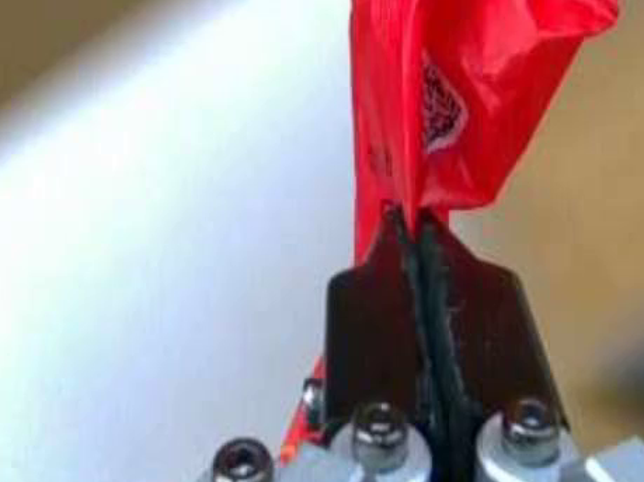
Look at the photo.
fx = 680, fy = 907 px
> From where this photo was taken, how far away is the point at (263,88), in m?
0.432 m
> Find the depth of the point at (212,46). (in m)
0.435 m
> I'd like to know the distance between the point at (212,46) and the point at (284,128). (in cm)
6.0 cm
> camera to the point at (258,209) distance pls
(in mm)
432 mm
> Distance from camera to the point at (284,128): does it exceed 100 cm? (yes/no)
no
